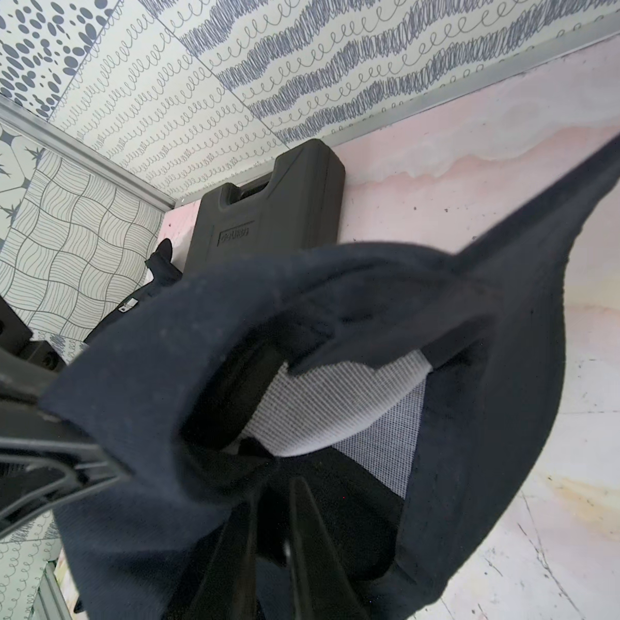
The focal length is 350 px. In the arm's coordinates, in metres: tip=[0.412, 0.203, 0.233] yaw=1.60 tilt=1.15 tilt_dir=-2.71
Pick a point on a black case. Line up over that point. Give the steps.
Black case: at (274, 216)
Spot straight below the gripper: (270, 501)
Error right in the picture: about -0.119 m
Error up in the picture: about 0.274 m
Picture right, in the arm's axes = (cos(yaw), sin(yaw)) = (cos(1.60), sin(1.60)) = (-0.029, 1.000)
Picture up, in the arm's axes = (-sin(yaw), cos(yaw)) = (-1.000, -0.029)
Move = error right * picture right + error up * picture up = -0.119 * (-0.029, 1.000) + 0.274 * (-1.000, -0.029) = (-0.271, -0.127) m
New position = tip + move = (0.412, 0.203) + (-0.271, -0.127) = (0.141, 0.076) m
Distance to move = sqrt((-0.271)^2 + (-0.127)^2) = 0.299 m
Already lined up (within 0.02 m)? 0.299 >= 0.02, so no
